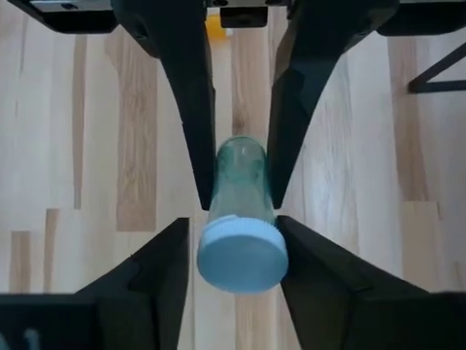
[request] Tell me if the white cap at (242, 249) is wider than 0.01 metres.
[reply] Yes
